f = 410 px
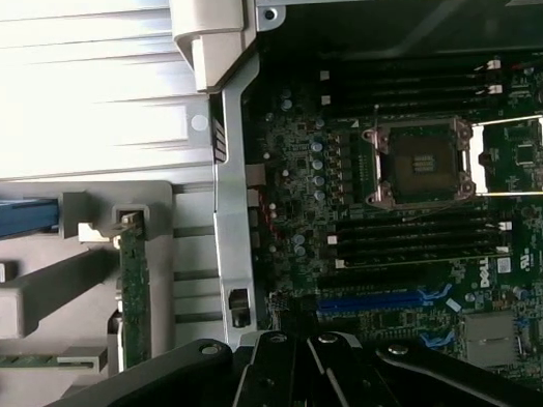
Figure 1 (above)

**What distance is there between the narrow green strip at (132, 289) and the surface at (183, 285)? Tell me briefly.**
Best guess: 7.0 centimetres.

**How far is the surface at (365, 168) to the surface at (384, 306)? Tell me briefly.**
The distance is about 12.2 centimetres.

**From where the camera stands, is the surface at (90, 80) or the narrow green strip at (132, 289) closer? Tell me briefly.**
The narrow green strip at (132, 289), I think.

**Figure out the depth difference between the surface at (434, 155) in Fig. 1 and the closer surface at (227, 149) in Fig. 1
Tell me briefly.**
Depth difference is 13.4 centimetres.

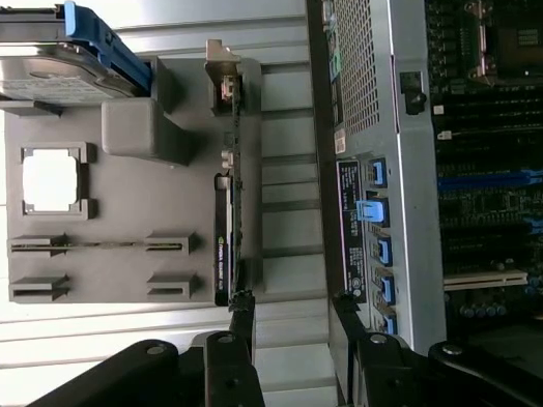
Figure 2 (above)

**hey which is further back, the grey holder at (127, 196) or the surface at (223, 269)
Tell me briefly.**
The grey holder at (127, 196) is further.

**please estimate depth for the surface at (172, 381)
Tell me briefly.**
Somewhere near 9.9 centimetres.

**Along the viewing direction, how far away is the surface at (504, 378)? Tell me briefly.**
9.1 centimetres.

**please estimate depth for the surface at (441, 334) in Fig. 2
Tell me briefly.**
It's roughly 19.0 centimetres from the lens.

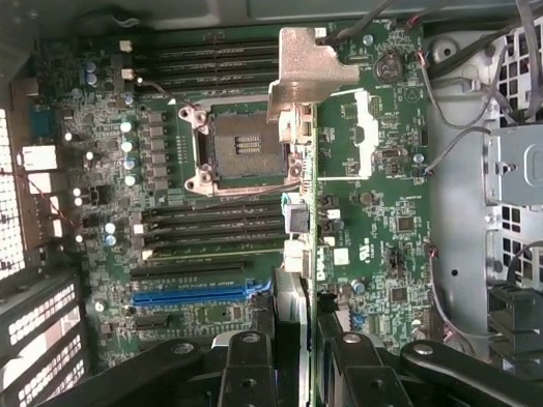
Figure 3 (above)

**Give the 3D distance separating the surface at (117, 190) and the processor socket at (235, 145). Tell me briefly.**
Roughly 9.9 centimetres in a straight line.

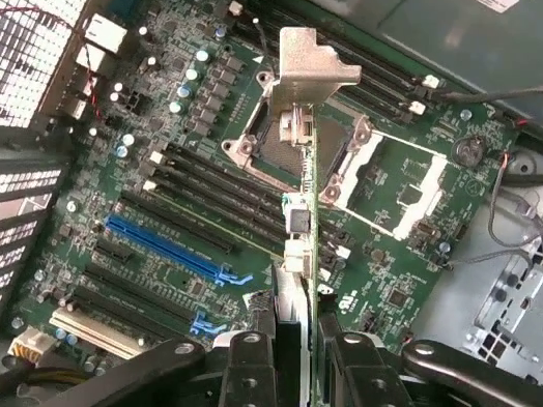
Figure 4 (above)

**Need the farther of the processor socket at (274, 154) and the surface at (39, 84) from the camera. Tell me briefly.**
The farther one is the processor socket at (274, 154).

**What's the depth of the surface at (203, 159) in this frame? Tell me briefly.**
29.4 centimetres from the camera.

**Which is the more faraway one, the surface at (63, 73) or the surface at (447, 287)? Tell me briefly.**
That would be the surface at (447, 287).

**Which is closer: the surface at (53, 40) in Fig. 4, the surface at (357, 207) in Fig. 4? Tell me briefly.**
The surface at (53, 40) in Fig. 4.

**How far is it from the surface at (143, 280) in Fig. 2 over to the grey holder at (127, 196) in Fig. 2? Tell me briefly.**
Estimated: 7.4 centimetres.

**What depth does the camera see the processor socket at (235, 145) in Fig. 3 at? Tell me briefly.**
Close to 31.8 centimetres.

